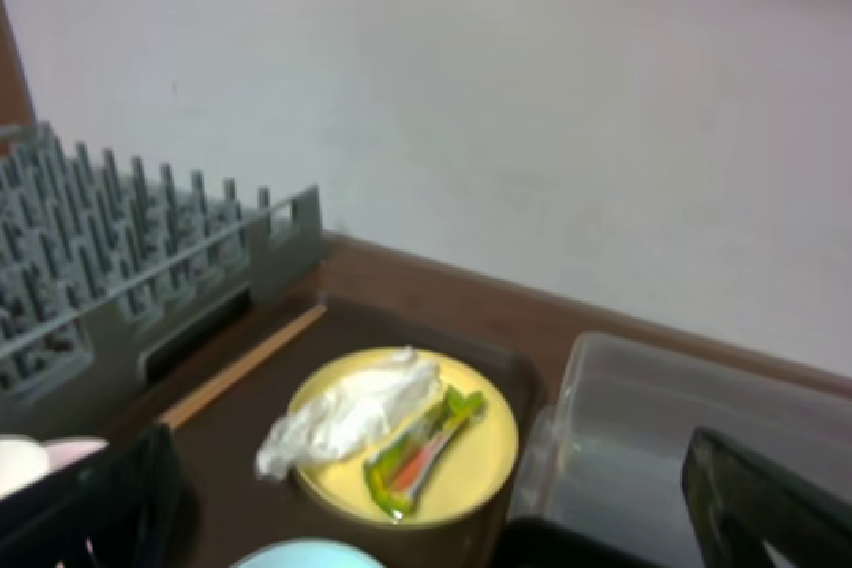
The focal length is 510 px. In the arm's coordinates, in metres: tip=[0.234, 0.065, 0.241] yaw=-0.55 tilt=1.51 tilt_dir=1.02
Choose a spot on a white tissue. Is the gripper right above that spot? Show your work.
White tissue: pixel (357, 411)
Spot straight below the gripper: below the image
Offset right in the image: about -0.048 m
Offset up in the image: about 0.259 m
Image right, in the arm's axes = (cos(yaw), sin(yaw)) = (cos(-0.55), sin(-0.55)) = (0.853, -0.523)
Image up, in the arm's axes = (-sin(yaw), cos(yaw)) = (0.523, 0.853)
Move = offset right * image right + offset up * image up = -0.048 * (0.853, -0.523) + 0.259 * (0.523, 0.853) = (0.095, 0.246) m
Goal = tip + move = (0.234, 0.065) + (0.095, 0.246) = (0.329, 0.311) m
Distance to move = sqrt(0.095^2 + 0.246^2) = 0.264 m
Lined up (within 0.02 m)? 0.264 >= 0.02, so no
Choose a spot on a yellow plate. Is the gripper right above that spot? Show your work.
Yellow plate: pixel (472, 467)
Spot straight below the gripper: below the image
Offset right in the image: about 0.046 m
Offset up in the image: about 0.215 m
Image right, in the arm's axes = (cos(yaw), sin(yaw)) = (cos(-0.55), sin(-0.55)) = (0.853, -0.523)
Image up, in the arm's axes = (-sin(yaw), cos(yaw)) = (0.523, 0.853)
Move = offset right * image right + offset up * image up = 0.046 * (0.853, -0.523) + 0.215 * (0.523, 0.853) = (0.152, 0.159) m
Goal = tip + move = (0.234, 0.065) + (0.152, 0.159) = (0.386, 0.224) m
Distance to move = sqrt(0.152^2 + 0.159^2) = 0.220 m
Lined up (within 0.02 m)? 0.220 >= 0.02, so no
